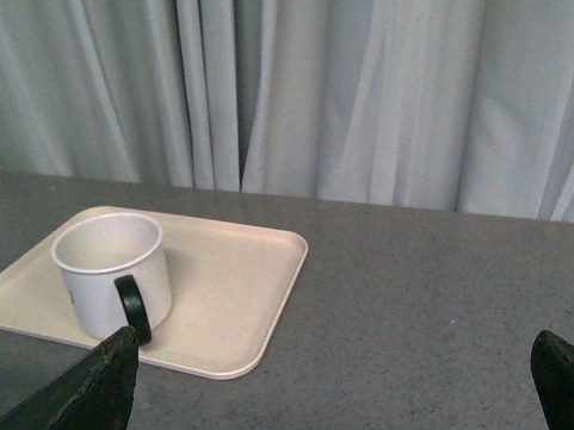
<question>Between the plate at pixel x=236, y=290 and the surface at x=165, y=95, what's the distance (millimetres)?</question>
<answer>290</answer>
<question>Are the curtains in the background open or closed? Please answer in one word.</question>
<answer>Closed</answer>
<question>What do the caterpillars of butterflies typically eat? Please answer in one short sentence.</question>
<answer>Most butterfly caterpillars eat the leaves of plants.</answer>
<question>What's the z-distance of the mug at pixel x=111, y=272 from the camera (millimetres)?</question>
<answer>387</answer>
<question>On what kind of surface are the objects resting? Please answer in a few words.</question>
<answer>A dark grey, flat surface</answer>
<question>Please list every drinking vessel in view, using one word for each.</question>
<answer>Mug</answer>
